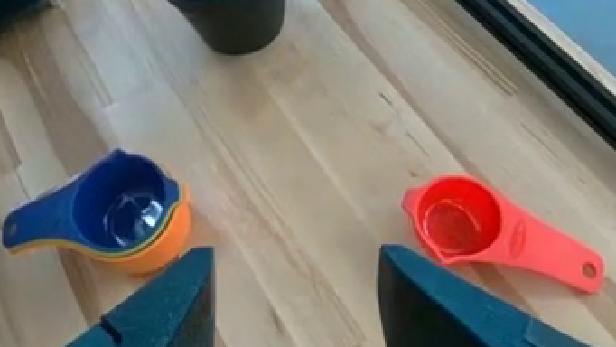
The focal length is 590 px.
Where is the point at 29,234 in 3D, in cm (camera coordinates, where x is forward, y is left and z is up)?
(41.5, 20.6, -4.5)

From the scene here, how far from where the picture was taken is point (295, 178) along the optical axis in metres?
0.47

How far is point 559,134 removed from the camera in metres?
0.47

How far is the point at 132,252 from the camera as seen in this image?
0.40 m

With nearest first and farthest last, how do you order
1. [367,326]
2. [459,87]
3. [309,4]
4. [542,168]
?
[367,326]
[542,168]
[459,87]
[309,4]

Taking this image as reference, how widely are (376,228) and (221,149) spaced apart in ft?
0.48

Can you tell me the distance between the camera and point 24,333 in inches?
17.33

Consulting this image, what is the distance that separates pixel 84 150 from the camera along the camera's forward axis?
1.667 feet

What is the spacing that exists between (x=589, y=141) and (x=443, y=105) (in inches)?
4.30

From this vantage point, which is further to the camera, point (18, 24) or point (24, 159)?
point (18, 24)

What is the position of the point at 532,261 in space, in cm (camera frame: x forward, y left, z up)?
(40.5, -14.7, -5.8)

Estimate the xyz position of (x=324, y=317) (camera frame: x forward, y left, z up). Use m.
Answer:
(0.424, -0.011, -0.103)

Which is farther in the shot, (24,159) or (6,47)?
(6,47)

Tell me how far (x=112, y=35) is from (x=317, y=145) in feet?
0.80

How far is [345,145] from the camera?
48.2 centimetres

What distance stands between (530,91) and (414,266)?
0.43 meters

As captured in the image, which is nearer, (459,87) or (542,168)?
(542,168)

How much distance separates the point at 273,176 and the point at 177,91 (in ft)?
0.42

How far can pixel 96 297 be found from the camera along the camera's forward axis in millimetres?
447

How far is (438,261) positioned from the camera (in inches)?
16.34

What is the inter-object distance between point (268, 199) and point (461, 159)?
153 millimetres

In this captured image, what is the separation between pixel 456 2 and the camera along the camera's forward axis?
53.1cm

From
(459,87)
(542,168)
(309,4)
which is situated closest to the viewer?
(542,168)
